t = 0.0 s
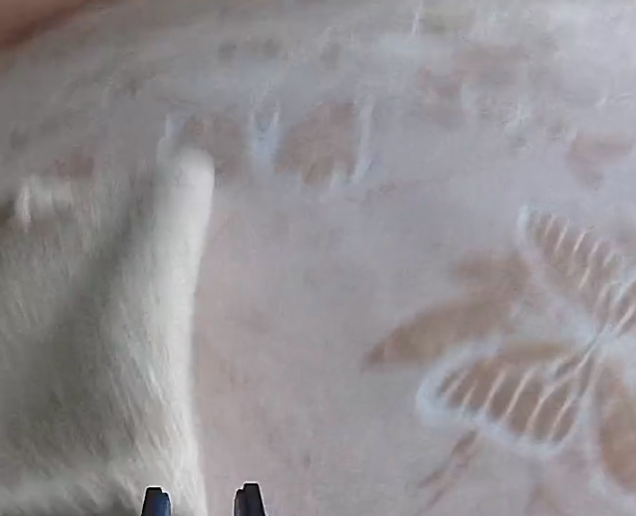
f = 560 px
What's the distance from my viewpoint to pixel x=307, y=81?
35.4cm
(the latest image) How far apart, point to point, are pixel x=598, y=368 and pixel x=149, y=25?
52.1cm
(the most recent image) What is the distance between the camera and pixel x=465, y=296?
19.8cm
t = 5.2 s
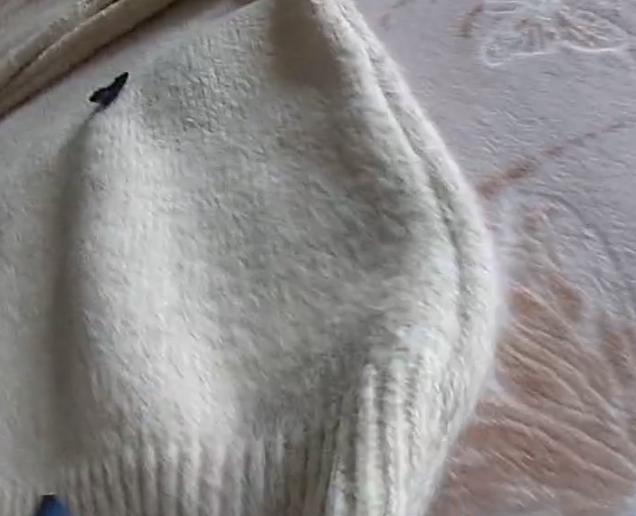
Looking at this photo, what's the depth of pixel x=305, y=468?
10.1cm
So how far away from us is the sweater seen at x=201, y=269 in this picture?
15.0cm
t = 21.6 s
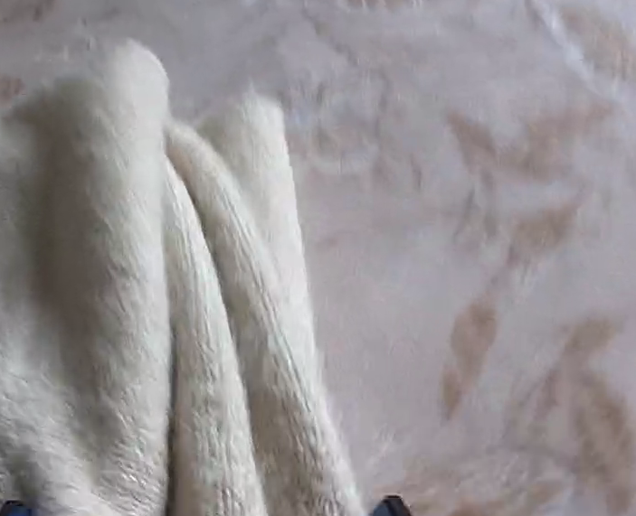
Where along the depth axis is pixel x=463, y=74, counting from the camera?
24.5cm
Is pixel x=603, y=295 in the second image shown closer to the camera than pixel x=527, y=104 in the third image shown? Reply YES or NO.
YES
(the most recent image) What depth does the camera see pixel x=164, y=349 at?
12.2cm
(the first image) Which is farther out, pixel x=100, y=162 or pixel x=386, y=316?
pixel x=100, y=162
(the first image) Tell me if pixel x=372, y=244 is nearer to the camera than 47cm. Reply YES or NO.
YES
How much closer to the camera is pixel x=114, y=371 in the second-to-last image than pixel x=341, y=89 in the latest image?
11.7cm
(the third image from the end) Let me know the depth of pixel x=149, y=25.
52.6cm
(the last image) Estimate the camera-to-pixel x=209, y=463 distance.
11.0cm
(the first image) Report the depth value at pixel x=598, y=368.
16.9cm
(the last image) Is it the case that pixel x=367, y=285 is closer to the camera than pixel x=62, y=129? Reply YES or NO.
NO
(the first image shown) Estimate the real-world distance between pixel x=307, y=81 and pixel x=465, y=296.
21.1cm
